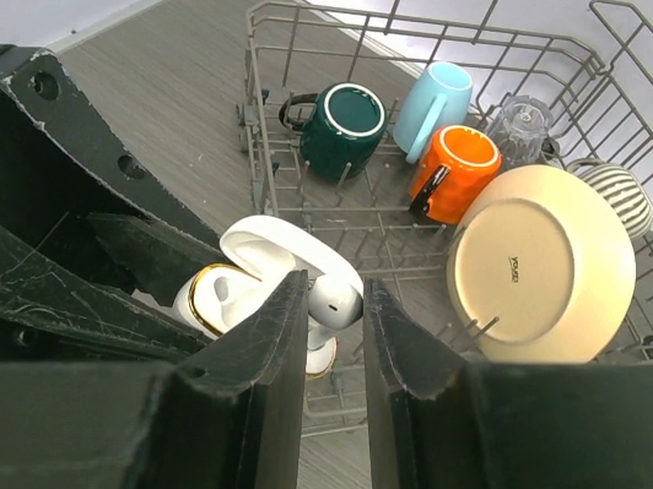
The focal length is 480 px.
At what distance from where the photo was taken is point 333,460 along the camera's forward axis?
452mm

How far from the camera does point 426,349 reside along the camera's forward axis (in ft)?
0.286

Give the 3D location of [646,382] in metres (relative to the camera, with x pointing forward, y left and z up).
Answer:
(0.032, -0.022, -0.010)

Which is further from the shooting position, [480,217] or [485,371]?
[480,217]

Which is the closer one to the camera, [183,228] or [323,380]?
[183,228]

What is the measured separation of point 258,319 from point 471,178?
1.478ft

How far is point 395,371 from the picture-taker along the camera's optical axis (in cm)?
7.5

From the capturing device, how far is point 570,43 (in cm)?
65.2

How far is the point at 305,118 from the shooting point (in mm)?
559

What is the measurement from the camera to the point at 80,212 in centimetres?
16.2

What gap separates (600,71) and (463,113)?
9.62 inches

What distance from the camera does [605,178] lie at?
21.47 inches

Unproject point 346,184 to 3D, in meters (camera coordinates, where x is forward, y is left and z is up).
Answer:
(0.591, -0.025, 0.074)

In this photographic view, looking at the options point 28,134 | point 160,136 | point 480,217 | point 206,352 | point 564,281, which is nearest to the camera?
point 206,352

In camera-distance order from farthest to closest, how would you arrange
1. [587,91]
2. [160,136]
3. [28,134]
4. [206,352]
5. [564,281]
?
[587,91] > [160,136] > [564,281] > [28,134] > [206,352]

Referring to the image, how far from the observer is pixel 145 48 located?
0.664 metres

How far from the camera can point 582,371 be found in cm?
3.3

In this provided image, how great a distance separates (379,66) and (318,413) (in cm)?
54.0

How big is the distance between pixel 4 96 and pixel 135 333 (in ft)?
0.237

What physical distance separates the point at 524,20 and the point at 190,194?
521 millimetres

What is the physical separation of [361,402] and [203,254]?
0.369 m

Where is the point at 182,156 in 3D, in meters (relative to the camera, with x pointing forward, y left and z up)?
(0.586, 0.175, 0.108)

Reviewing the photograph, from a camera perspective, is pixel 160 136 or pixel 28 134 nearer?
pixel 28 134
